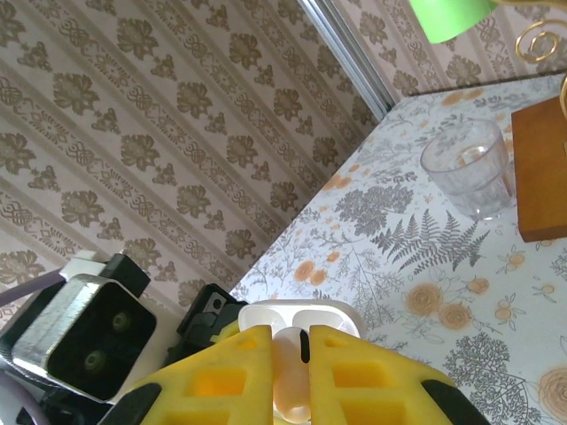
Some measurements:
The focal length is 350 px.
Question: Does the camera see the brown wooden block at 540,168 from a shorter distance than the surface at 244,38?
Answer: Yes.

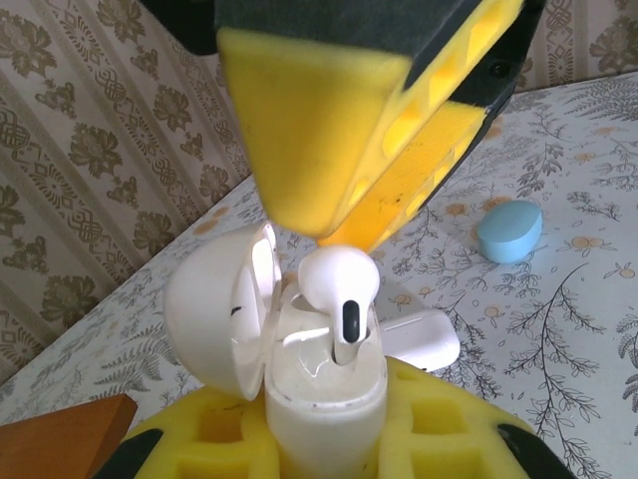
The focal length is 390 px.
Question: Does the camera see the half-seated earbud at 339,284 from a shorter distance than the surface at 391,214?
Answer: Yes.

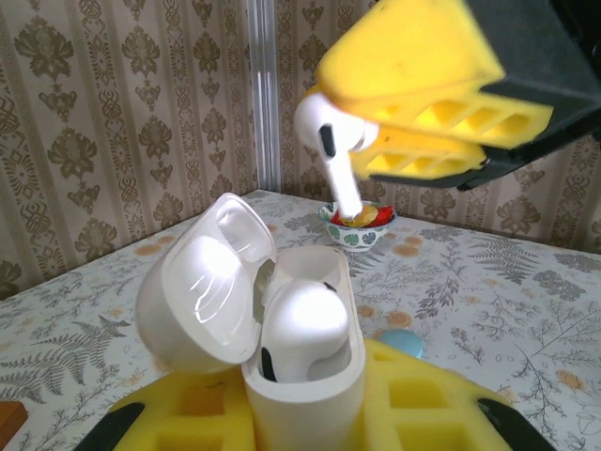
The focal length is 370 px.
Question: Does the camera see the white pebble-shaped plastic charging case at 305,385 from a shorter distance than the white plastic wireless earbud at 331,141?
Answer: Yes.

